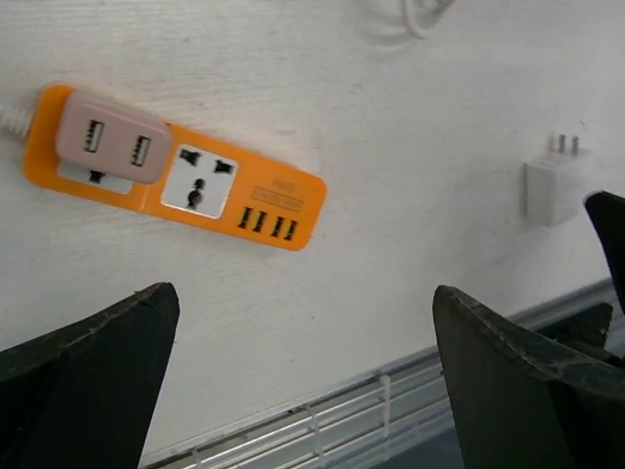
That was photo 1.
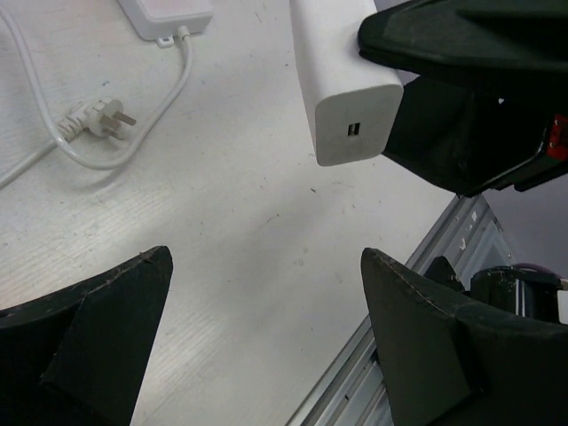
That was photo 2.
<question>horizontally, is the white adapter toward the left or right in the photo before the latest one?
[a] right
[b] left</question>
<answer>a</answer>
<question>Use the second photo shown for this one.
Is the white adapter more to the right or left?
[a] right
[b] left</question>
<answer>b</answer>
